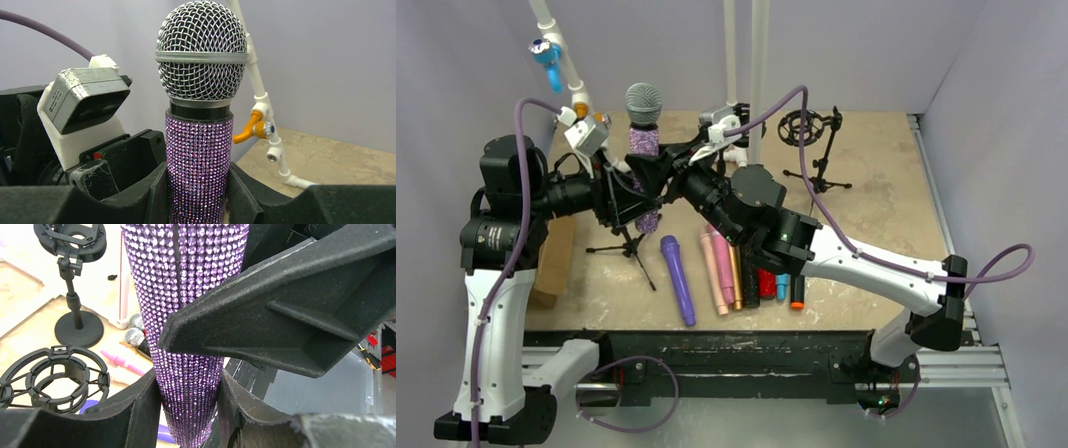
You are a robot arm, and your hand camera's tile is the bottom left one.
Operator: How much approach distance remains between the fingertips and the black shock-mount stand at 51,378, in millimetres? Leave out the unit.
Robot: 32
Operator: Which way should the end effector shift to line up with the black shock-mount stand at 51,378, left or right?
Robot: left
